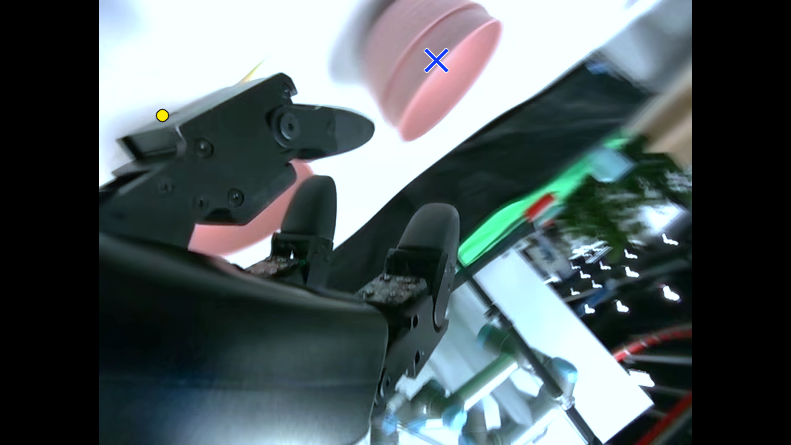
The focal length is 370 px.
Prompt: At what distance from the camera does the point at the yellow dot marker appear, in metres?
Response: 0.228 m.

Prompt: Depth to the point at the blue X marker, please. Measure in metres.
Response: 0.254 m.

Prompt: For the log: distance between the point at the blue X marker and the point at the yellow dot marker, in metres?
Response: 0.183 m.

